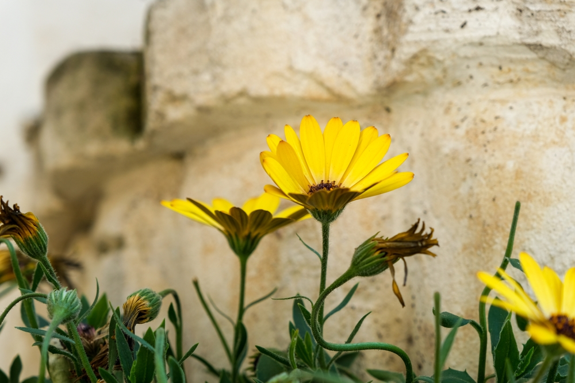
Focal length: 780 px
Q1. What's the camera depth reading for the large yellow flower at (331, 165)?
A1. 32.4 centimetres.

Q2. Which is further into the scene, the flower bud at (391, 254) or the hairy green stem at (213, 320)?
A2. The hairy green stem.

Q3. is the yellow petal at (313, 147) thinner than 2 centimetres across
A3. Yep.

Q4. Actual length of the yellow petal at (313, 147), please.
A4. 2.8 centimetres.

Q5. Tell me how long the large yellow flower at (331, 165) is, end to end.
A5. 6.2 centimetres.

